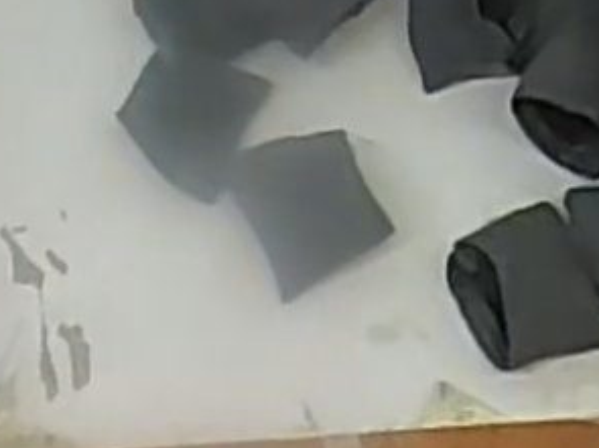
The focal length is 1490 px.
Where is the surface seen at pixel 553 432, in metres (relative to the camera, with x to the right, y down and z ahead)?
(0.062, 0.051, 0.376)

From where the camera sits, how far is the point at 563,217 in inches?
16.16

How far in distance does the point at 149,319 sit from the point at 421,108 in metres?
0.100

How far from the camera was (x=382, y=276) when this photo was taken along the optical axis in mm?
404

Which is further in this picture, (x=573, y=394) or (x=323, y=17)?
(x=323, y=17)

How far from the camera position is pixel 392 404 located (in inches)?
15.33

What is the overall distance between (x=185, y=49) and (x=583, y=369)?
141mm

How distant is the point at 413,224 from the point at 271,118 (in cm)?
5.0

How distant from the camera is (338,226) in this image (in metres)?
0.408

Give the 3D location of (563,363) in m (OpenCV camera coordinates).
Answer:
(0.068, 0.036, 0.397)

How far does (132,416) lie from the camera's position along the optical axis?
38.3 centimetres

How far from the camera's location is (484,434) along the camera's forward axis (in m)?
0.375

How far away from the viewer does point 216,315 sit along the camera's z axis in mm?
400

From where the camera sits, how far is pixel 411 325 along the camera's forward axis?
400mm

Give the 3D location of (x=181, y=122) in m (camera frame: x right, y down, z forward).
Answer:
(-0.033, -0.029, 0.420)

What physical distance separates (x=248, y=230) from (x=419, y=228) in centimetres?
4.6

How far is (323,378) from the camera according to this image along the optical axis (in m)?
0.393
